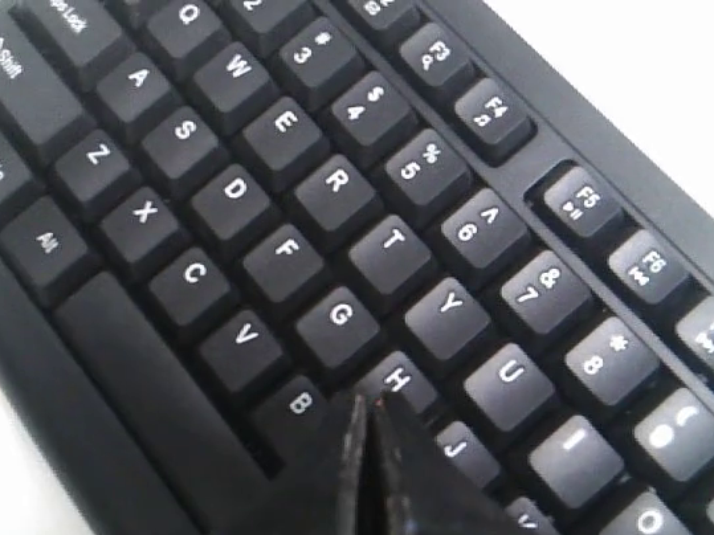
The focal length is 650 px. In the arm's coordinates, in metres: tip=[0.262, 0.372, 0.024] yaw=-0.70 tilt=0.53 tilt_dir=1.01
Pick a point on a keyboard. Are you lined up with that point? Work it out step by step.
Keyboard: at (241, 199)
Going straight down, the gripper lands at: (370, 466)
Gap right in the picture ≈ -0.030 m
Gap up in the picture ≈ 0.059 m
Picture right, in the arm's axes = (cos(yaw), sin(yaw)) = (cos(-0.70), sin(-0.70)) = (0.765, -0.644)
Picture up, in the arm's axes = (-sin(yaw), cos(yaw)) = (0.644, 0.765)
Move = gap right * picture right + gap up * picture up = -0.030 * (0.765, -0.644) + 0.059 * (0.644, 0.765) = (0.015, 0.064) m
Target = tip + move = (0.262, 0.372) + (0.015, 0.064) = (0.277, 0.436) m
Distance to move = sqrt(0.015^2 + 0.064^2) = 0.066 m
Lined up (within 0.02 m)? 0.066 >= 0.02, so no
